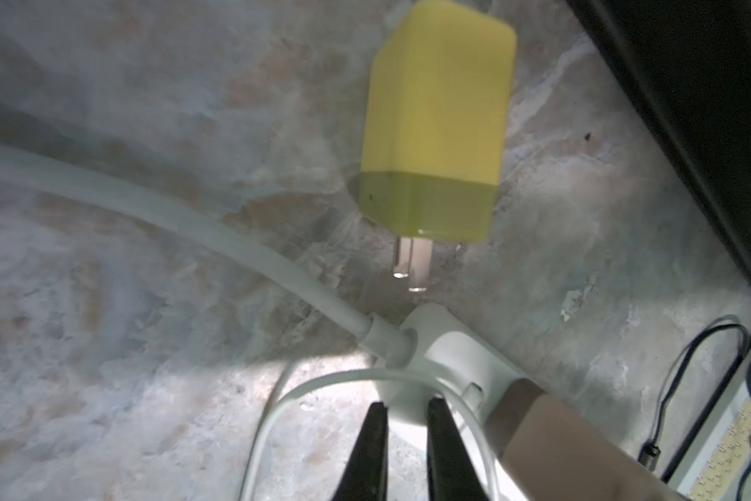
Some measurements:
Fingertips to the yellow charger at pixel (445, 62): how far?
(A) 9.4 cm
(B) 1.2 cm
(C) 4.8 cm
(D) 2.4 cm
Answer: A
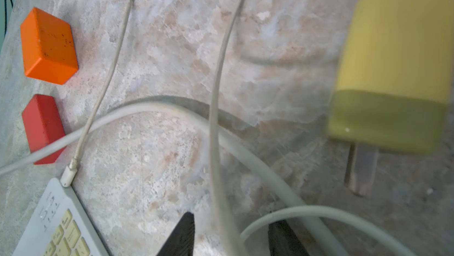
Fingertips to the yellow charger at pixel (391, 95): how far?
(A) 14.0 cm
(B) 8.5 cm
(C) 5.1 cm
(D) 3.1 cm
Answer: B
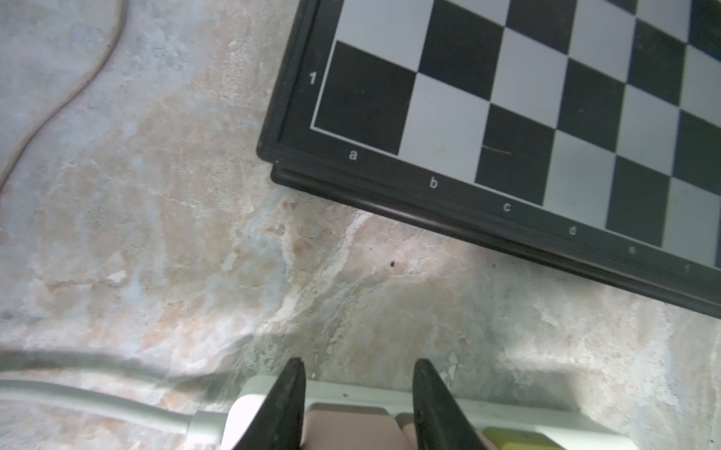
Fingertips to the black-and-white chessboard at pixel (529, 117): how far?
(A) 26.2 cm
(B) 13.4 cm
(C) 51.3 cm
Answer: B
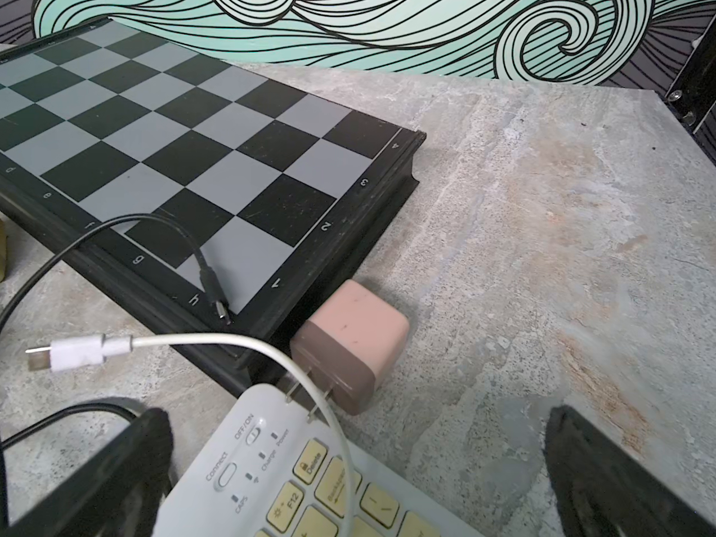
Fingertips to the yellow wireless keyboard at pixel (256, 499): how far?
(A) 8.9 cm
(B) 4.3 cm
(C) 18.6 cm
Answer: A
